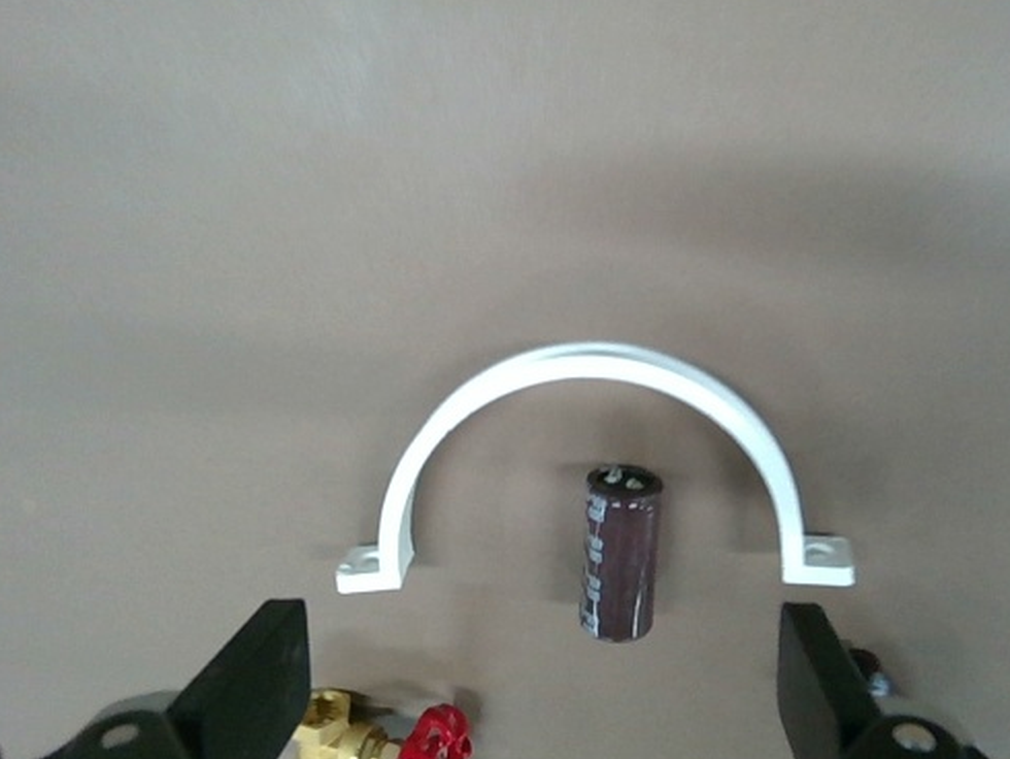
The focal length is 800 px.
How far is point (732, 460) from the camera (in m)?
0.316
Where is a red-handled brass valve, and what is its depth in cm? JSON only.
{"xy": [396, 757], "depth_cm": 31.0}
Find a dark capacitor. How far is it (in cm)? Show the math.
Location: (621, 549)
Edges: (616, 642), (625, 465)
Apparent span = sqrt((625 - 616)^2 + (642 - 465)^2) = 177 px
Physical span: about 6.7 cm
Distance from the camera = focal length * physical span / apparent span = 800 * 6.7 / 177 = 30.3 cm
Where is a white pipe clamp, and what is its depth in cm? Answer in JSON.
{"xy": [588, 368], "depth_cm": 28.7}
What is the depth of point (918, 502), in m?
0.316
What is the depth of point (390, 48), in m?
0.285
